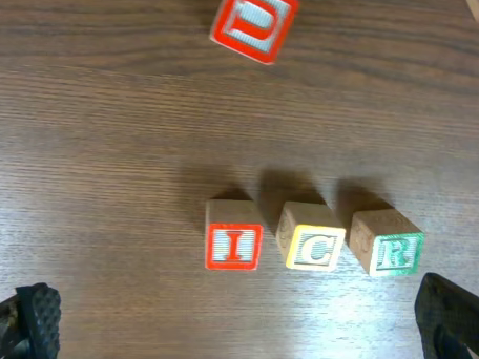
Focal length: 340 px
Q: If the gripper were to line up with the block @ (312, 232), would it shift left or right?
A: Right.
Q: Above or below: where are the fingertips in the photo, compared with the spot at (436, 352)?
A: Above.
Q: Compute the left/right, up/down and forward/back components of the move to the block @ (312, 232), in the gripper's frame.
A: 1.9 inches right, 1.5 inches down, 3.5 inches forward.
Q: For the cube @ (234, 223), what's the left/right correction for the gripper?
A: 0.2 inches right.
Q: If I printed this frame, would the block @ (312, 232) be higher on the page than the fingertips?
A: Yes.
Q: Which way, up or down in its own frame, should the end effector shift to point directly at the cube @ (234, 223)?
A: Down.
